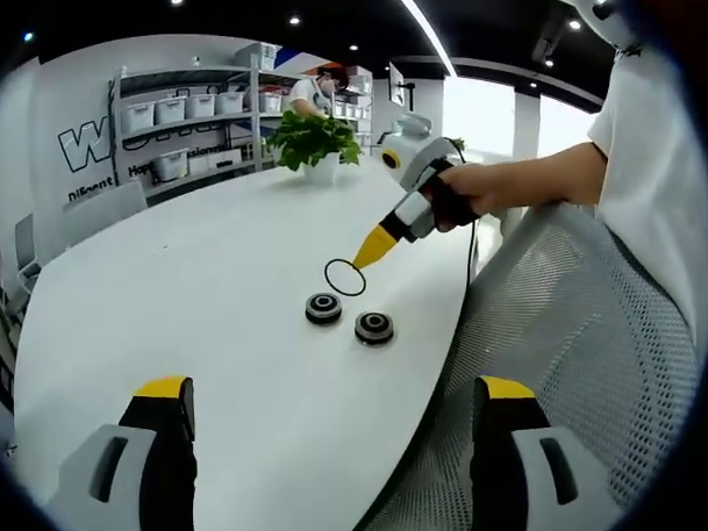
> Report the depth value at pixel 271,73. In metres, please. Number only.
2.07
> i need the depth for pixel 369,461
In metres, please. Number only.
0.15
> Who's closer to the camera, pixel 509,117 or pixel 552,235?
pixel 552,235
> the depth at pixel 216,166 (metres)? Number only.
2.13
> What depth does the camera see pixel 385,59 at (metres)? Number only.
4.01
> So how far away from us is pixel 381,121 in this picture (metres)? Number only.
5.09
> Estimate how far pixel 271,73 lies from pixel 509,117 in the physical scene. In metres, please. Number only.
4.90
